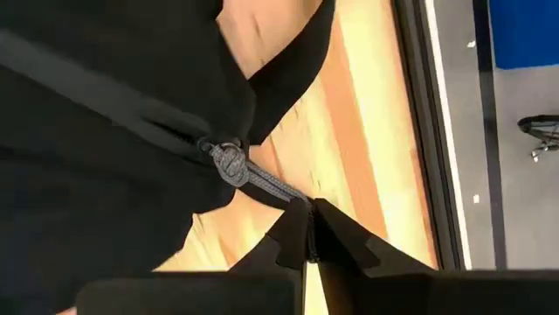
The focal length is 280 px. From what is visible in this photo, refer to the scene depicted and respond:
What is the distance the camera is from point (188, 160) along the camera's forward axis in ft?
0.766

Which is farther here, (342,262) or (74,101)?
(74,101)

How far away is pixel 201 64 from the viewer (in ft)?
0.729

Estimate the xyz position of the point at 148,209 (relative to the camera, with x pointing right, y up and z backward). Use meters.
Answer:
(-0.111, -0.042, -0.237)

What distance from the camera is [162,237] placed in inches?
9.68

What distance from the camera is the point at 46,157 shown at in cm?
20.4

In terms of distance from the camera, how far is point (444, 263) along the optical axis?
1.050 ft

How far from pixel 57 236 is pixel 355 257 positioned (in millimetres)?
244

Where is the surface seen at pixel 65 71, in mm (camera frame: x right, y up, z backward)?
(-147, 60, -193)

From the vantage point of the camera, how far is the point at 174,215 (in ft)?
0.808

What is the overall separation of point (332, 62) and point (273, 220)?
0.159 m

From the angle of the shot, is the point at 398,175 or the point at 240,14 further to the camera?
the point at 398,175

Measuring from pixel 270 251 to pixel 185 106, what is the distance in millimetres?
179

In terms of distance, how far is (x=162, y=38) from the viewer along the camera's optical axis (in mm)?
210

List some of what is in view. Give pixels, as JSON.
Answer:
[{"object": "grey zipper cord", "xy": [261, 182]}]

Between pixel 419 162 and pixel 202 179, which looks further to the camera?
pixel 419 162

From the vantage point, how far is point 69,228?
217mm

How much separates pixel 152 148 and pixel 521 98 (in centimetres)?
171.4
